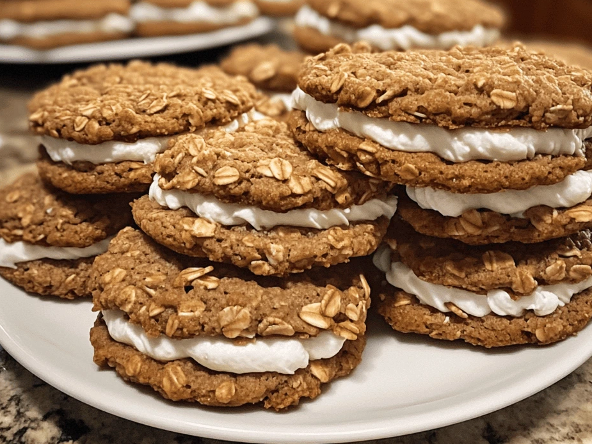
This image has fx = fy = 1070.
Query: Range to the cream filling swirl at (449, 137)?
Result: 27.6 centimetres from the camera.
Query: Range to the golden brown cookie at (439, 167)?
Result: 27.4 centimetres from the camera.
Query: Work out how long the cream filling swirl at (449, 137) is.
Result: 7.6 centimetres, roughly.
